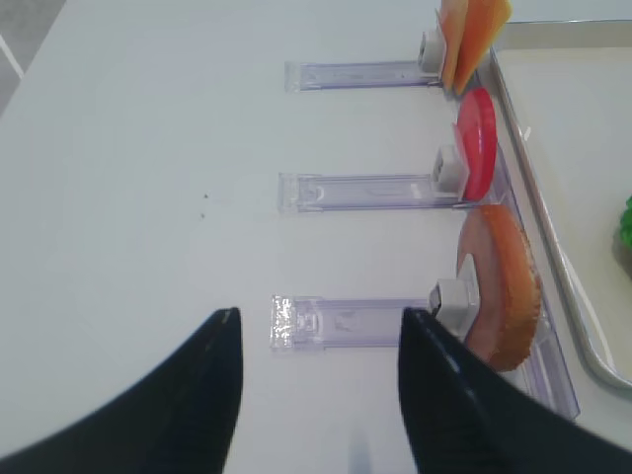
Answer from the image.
For this image, determine the depth of the tomato slice at (478, 142). Use m. No need to be exact. Number only.
Answer:
0.34
Please give distance of the tomato slice at (478, 142) from point (381, 28). Use m. No need to be exact. Number only.
Answer:
0.25
depth from camera for point (379, 187)
Use m. No need to be exact. Number only.
Answer:
0.40
Tell me: point (126, 81) or point (478, 176), which is nearer the camera?
Answer:
point (478, 176)
If I'm looking through this camera, how far away is point (381, 28)? Use m. No need to be exact. Number only.
Answer:
0.53
In this picture, how far from the camera is point (261, 39)? Use m. No need to be exact. Number only.
Answer:
0.53
How far does the camera sit from point (268, 351)? Use m. No need to be exact. Number only.
Answer:
0.32
Point (105, 243): less than 0.9 m from camera? Yes or no?
Answer:
Yes
